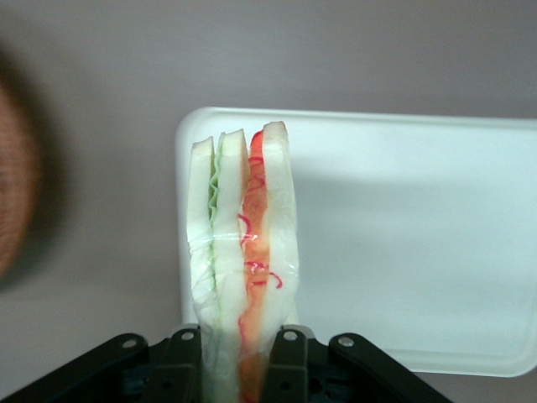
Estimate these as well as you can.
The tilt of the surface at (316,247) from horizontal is 0 degrees.
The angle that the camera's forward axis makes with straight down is 14 degrees.
